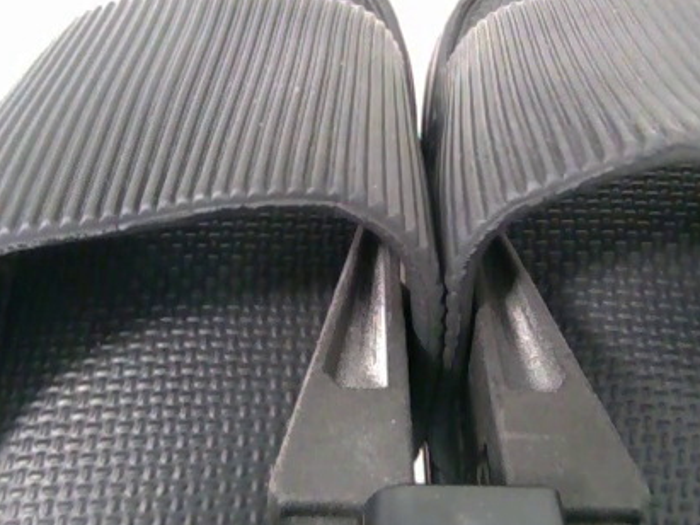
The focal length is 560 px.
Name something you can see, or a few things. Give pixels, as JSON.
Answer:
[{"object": "black slippers", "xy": [254, 147]}]

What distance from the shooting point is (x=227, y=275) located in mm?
112

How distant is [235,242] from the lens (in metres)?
0.123

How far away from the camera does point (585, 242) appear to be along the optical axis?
11.4cm

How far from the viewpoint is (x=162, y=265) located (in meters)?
0.110

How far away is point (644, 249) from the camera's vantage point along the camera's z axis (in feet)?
0.378

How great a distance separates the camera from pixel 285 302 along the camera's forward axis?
4.29 inches
